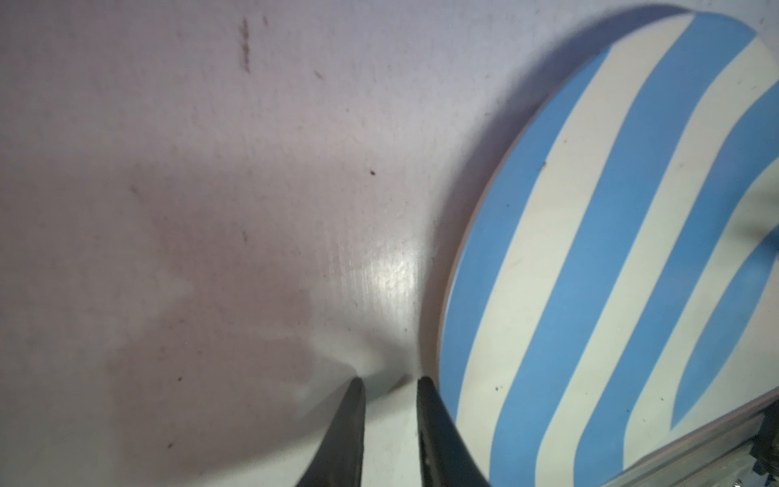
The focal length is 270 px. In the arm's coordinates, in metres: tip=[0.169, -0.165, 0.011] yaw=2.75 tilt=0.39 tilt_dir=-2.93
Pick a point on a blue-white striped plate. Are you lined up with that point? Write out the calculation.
Blue-white striped plate: at (610, 335)
Spot straight below the gripper: (383, 386)
Gap right in the picture ~ 0.111 m
Gap up in the picture ~ -0.001 m
Picture right, in the arm's axes = (cos(yaw), sin(yaw)) = (cos(2.75), sin(2.75)) = (-0.924, 0.382)
Picture up, in the arm's axes = (-sin(yaw), cos(yaw)) = (-0.382, -0.924)
Move = gap right * picture right + gap up * picture up = 0.111 * (-0.924, 0.382) + (-0.001) * (-0.382, -0.924) = (-0.102, 0.043) m
New position = tip + move = (0.169, -0.165) + (-0.102, 0.043) = (0.067, -0.122) m
Length of the move = sqrt((-0.102)**2 + 0.043**2) = 0.111 m
Lined up (within 0.02 m)? 0.111 >= 0.02, so no
